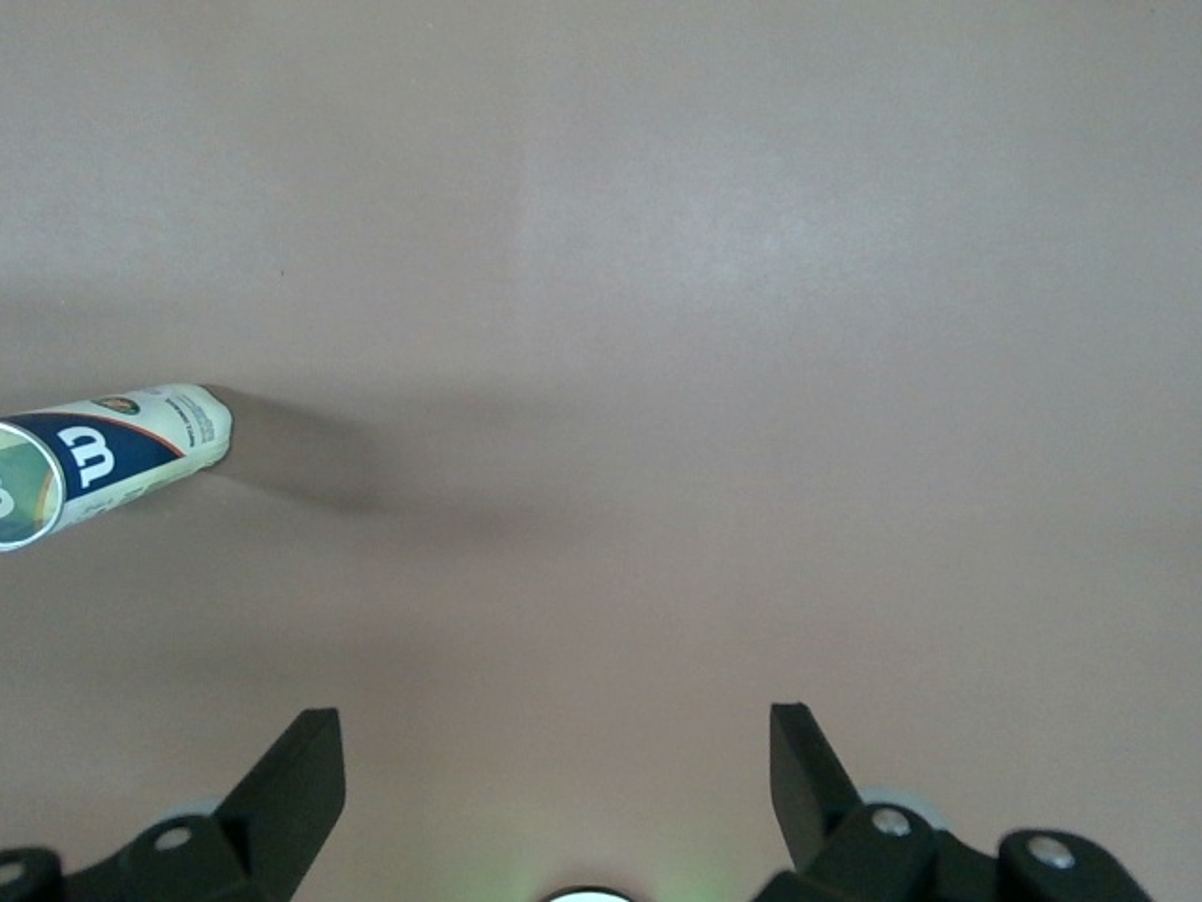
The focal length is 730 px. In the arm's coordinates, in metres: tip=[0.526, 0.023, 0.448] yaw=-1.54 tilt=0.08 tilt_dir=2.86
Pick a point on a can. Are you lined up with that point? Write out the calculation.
Can: pixel (81, 459)
Spot straight below the gripper: (600, 422)
Gap right in the picture ≈ -0.306 m
Gap up in the picture ≈ 0.007 m (as if seen from straight overhead; perspective puts the point's pixel below the landing spot)
Picture right, in the arm's axes = (cos(yaw), sin(yaw)) = (cos(-1.54), sin(-1.54)) = (0.031, -1.000)
Picture up, in the arm's axes = (-sin(yaw), cos(yaw)) = (1.000, 0.031)
Move = gap right × picture right + gap up × picture up = -0.306 × (0.031, -1.000) + 0.007 × (1.000, 0.031) = (-0.002, 0.306) m
Goal = tip + move = (0.526, 0.023) + (-0.002, 0.306) = (0.524, 0.329) m
Distance to move = √((-0.002)² + 0.306²) = 0.306 m
Lined up (within 0.02 m)? 0.306 ≥ 0.02, so no
